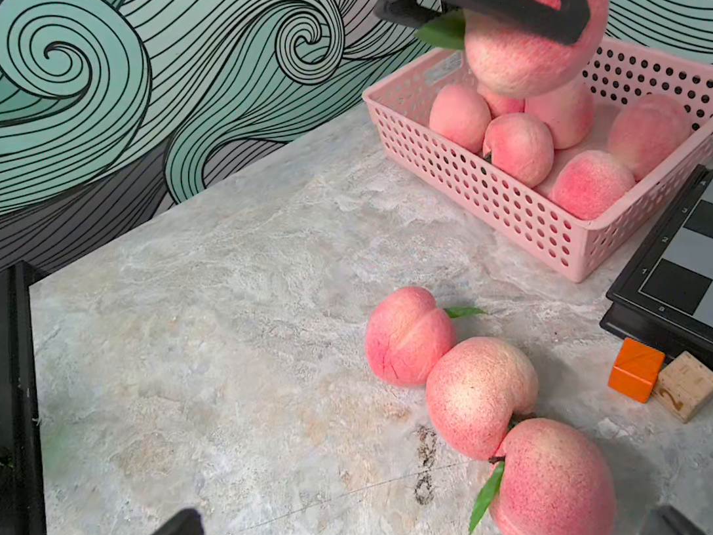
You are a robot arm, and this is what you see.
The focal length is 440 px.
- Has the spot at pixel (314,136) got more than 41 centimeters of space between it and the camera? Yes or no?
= Yes
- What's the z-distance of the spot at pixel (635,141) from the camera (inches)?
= 16.2
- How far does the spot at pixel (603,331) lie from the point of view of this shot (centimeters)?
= 35.4
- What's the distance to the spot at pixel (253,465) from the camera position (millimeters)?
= 371
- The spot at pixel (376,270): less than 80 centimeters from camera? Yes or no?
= Yes
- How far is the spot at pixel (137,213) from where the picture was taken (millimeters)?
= 698
